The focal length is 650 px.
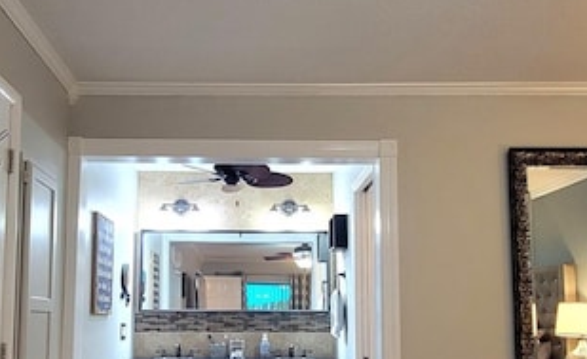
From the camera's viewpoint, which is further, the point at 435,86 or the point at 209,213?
the point at 209,213

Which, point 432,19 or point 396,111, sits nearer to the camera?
point 432,19

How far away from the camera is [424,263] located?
323 centimetres

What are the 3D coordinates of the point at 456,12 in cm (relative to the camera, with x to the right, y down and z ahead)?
(64, -65, 260)

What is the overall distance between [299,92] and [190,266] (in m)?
2.23

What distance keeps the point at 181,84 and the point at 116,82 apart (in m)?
0.33

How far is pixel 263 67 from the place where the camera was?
3155 millimetres

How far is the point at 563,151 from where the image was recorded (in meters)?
3.31

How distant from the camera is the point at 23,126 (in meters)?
2.72

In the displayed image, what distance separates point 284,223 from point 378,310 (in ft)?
6.90

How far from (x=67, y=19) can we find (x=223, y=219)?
273 centimetres

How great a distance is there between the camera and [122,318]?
4.60 meters

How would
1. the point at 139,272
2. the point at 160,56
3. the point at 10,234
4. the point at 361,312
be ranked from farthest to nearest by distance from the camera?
the point at 139,272
the point at 361,312
the point at 160,56
the point at 10,234

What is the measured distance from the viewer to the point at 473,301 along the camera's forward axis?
10.4 feet

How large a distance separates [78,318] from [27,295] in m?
0.63

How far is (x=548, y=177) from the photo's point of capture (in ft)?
10.8

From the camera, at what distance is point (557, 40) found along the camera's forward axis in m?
2.84

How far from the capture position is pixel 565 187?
3.29m

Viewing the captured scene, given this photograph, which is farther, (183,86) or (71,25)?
(183,86)

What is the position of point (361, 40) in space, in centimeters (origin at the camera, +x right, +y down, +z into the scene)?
(30, -59, 286)

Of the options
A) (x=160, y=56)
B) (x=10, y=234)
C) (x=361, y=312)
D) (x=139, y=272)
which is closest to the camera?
(x=10, y=234)

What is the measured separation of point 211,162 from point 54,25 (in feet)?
3.31

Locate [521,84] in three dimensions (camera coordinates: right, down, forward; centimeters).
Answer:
(117, -48, 335)
